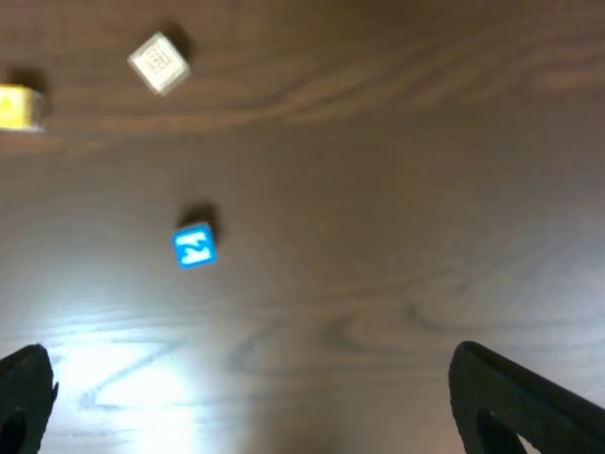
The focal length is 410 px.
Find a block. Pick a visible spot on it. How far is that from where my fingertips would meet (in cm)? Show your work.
Where the fingertips would meet: pixel (243, 375), depth ≈ 9.5 cm
Block: pixel (156, 61), depth ≈ 31.0 cm
Ahead = object depth − fingertip depth = 31.0 − 9.5 = 21.5 cm
Right of the fingertips ≈ -6.6 cm
Down from the fingertips ≈ -16.0 cm
Distance = √(ahead² + right² + down²) = √(21.5² + (-6.6)² + (-16.0)²) = 27.6 cm
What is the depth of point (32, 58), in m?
0.330
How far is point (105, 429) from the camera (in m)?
0.378
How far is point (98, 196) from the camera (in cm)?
34.9
